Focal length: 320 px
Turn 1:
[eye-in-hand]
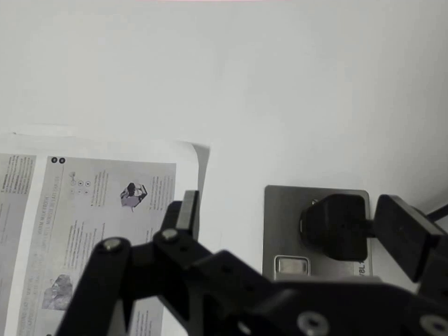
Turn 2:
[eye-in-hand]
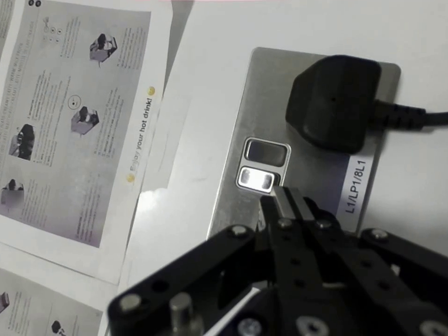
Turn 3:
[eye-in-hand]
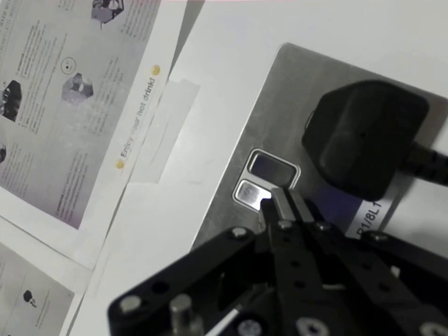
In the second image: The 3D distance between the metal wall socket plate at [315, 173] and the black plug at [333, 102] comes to 46 mm.
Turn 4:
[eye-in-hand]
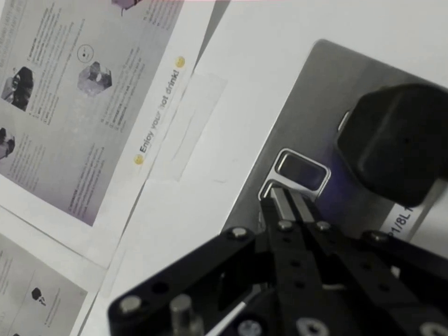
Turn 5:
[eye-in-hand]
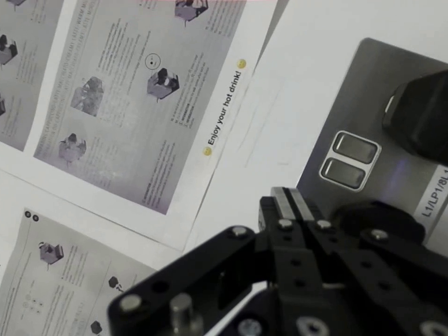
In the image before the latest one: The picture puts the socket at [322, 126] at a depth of 171 mm.
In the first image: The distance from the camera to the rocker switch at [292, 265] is 261 mm.
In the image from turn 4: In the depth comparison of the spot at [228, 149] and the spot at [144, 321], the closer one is the spot at [144, 321].
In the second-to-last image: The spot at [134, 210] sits 200 mm from the camera.
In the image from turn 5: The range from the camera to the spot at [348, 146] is 210 mm.
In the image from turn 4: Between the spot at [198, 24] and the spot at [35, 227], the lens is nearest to the spot at [198, 24].
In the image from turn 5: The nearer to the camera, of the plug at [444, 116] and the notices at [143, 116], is the plug.
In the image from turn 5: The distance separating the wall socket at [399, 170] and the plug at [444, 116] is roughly 43 mm.
